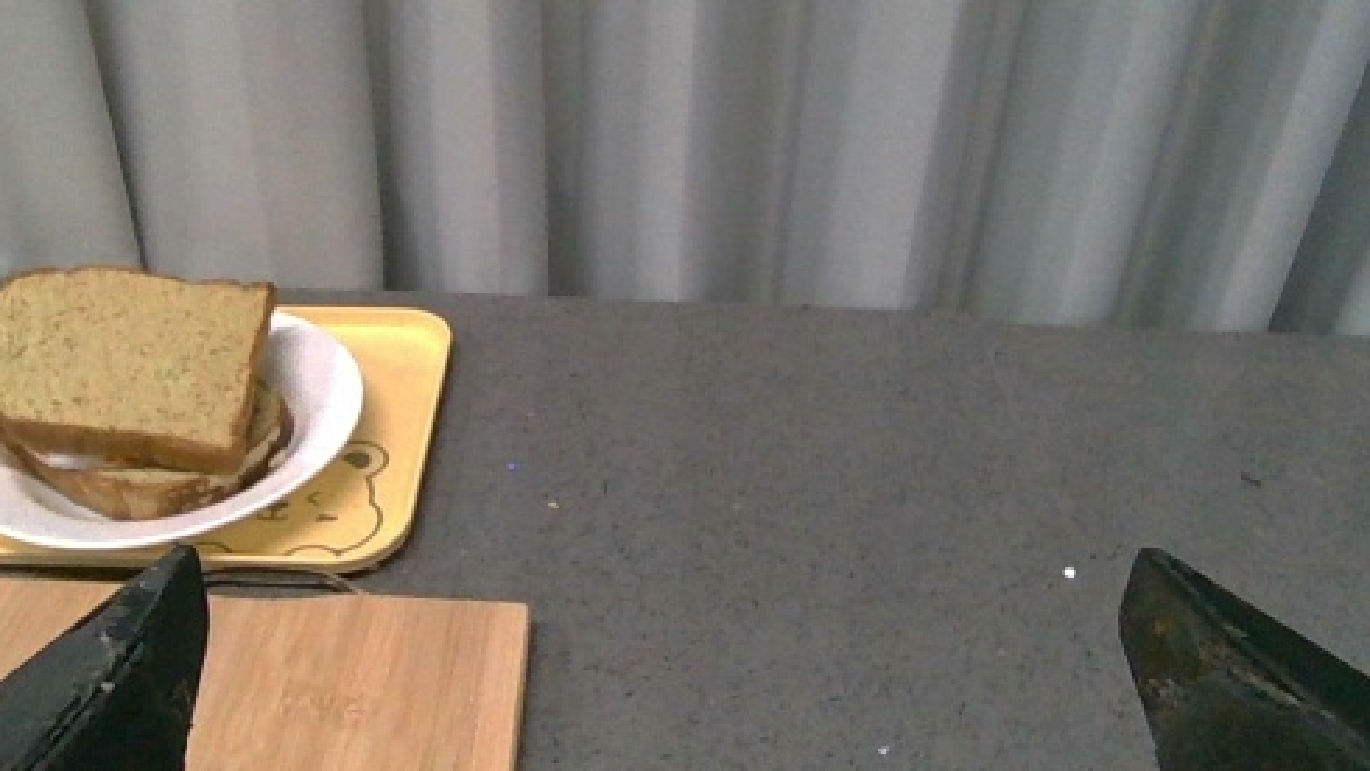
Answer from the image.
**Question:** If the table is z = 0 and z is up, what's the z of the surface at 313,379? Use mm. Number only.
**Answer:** 40

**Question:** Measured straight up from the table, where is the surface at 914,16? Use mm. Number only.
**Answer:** 185

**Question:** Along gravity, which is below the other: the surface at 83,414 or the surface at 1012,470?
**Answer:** surface at 1012,470

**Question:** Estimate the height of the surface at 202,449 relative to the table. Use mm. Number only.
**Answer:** 58

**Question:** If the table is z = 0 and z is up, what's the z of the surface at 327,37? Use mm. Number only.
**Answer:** 169

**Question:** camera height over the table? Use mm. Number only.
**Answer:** 347

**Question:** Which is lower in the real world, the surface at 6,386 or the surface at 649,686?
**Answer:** surface at 649,686

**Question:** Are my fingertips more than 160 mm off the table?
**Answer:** yes

